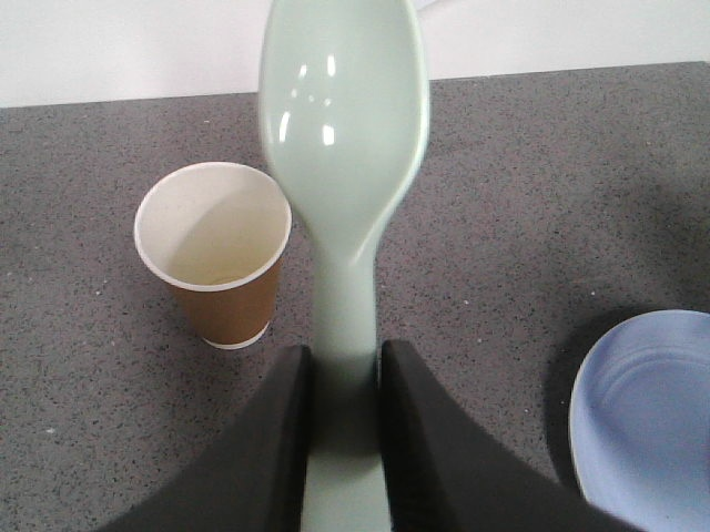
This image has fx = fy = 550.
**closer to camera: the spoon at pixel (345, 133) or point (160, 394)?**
Going with the spoon at pixel (345, 133).

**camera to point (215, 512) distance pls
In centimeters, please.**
The depth is 6.2 centimeters.

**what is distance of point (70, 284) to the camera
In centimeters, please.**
Roughly 41.9 centimeters from the viewpoint.

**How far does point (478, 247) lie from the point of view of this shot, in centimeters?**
47.6 centimeters.

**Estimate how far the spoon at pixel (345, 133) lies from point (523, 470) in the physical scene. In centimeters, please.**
Looks like 7.4 centimeters.

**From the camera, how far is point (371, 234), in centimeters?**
Roughly 11.6 centimeters from the viewpoint.

